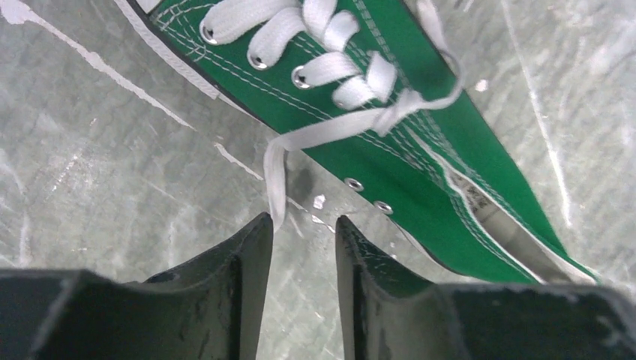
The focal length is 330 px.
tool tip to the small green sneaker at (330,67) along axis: 2 centimetres.
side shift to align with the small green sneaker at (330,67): 1 centimetre right.
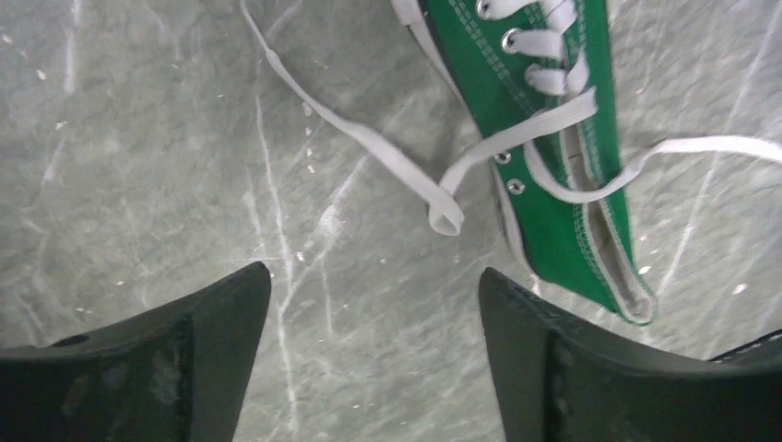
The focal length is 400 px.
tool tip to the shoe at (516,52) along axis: 8 centimetres.
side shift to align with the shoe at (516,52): 6 centimetres right.
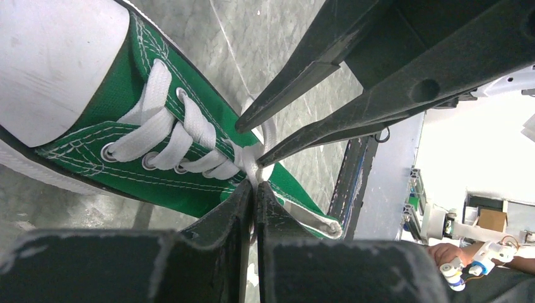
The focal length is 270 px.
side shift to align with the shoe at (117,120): 6 centimetres left.
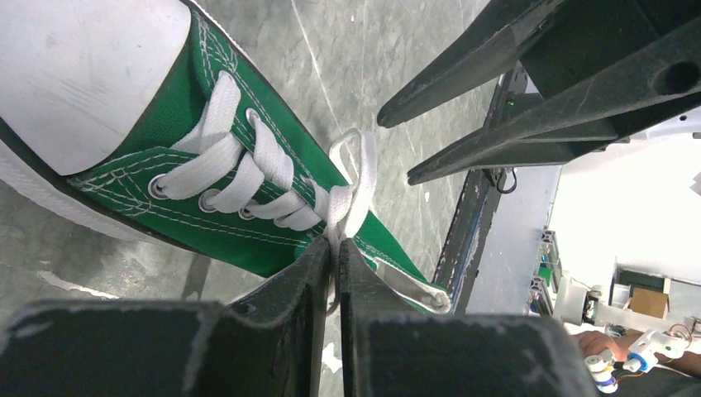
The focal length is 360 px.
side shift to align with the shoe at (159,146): 5 centimetres left.
